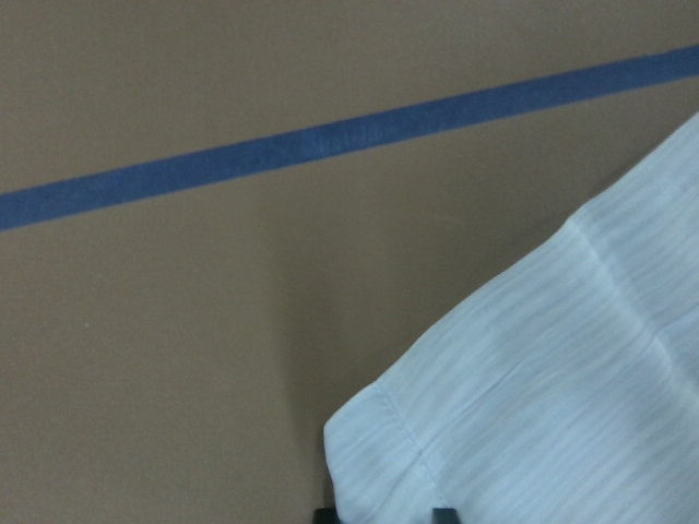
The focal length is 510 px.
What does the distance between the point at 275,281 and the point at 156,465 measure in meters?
0.065

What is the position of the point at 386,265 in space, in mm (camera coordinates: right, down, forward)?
(11, 0, 158)

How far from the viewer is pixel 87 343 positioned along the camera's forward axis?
14.8 cm

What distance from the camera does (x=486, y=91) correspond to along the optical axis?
161 mm

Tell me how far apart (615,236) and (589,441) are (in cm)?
6.7

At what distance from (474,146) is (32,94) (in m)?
0.132

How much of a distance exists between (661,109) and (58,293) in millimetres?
198

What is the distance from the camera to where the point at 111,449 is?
5.89 inches

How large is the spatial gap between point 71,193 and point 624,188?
0.561 feet

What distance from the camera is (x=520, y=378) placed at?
0.161 meters

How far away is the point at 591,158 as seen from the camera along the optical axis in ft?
0.543

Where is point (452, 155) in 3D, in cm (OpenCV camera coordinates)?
(3.2, -3.4, 16.0)

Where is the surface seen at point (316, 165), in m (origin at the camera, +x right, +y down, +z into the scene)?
(-0.010, -0.030, 0.155)

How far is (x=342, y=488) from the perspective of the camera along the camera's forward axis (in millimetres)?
150

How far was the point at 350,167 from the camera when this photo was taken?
15.6cm

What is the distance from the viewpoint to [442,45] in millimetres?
159

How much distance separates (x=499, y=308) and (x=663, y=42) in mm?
105

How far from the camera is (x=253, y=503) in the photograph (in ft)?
0.508
